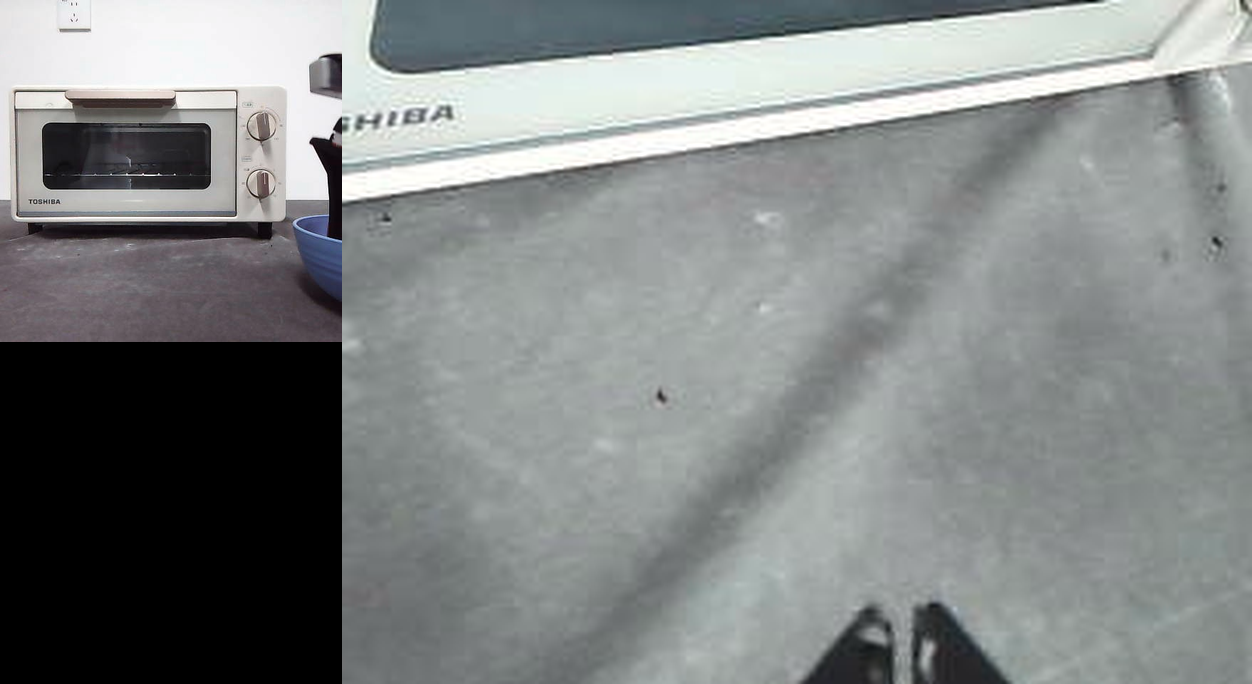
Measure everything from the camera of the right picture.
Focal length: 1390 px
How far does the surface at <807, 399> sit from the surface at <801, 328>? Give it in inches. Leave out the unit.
0.9
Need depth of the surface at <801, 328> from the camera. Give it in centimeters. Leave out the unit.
40.8
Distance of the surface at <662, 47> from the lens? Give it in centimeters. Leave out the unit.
35.2
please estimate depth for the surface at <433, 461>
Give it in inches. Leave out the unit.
13.8
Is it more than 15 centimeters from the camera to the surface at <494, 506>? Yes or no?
yes
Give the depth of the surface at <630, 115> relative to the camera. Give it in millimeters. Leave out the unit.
370
